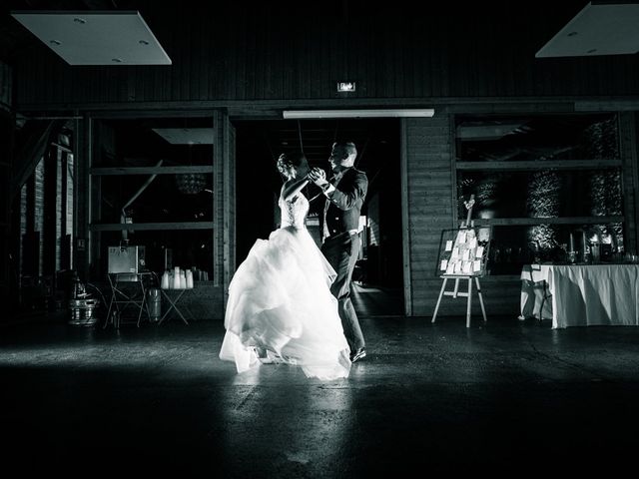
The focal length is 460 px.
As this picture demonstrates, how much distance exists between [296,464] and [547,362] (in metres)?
2.71

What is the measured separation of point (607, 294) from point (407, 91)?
13.3ft

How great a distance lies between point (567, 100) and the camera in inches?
286

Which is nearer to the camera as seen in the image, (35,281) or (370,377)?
(370,377)

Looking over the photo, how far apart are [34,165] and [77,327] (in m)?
3.35

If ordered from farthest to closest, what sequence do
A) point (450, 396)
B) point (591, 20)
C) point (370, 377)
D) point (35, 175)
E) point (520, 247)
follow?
1. point (35, 175)
2. point (520, 247)
3. point (591, 20)
4. point (370, 377)
5. point (450, 396)

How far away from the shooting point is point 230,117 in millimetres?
7375

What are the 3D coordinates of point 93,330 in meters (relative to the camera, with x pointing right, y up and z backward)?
(-3.01, -1.22, -6.06)

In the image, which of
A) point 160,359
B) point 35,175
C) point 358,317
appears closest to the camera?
point 160,359

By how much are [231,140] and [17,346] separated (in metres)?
4.22

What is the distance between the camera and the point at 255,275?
3441mm

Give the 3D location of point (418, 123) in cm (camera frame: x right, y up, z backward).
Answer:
(158, 185, -725)

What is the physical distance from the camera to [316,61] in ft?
23.5

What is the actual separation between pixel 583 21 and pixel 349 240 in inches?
176

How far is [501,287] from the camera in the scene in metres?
7.04

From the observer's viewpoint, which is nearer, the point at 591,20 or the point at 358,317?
the point at 591,20

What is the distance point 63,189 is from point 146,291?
5.82 metres

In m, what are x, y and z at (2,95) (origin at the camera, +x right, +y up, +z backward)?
(-5.04, 2.30, -7.24)

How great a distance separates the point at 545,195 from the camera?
858 centimetres

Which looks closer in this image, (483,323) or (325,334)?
(325,334)

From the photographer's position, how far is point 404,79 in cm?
718

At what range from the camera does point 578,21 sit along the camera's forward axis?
18.5 ft

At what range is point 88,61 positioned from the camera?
6.59 meters
